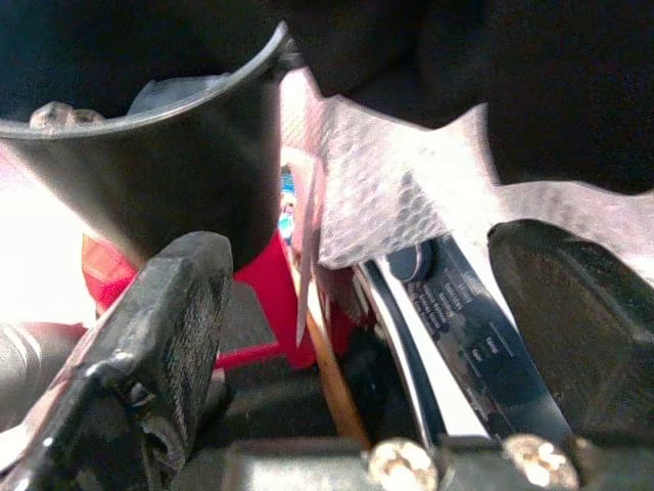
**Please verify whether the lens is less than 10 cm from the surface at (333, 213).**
nope

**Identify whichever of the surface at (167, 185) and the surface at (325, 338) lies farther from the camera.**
the surface at (325, 338)

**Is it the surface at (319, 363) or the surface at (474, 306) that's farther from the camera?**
the surface at (319, 363)

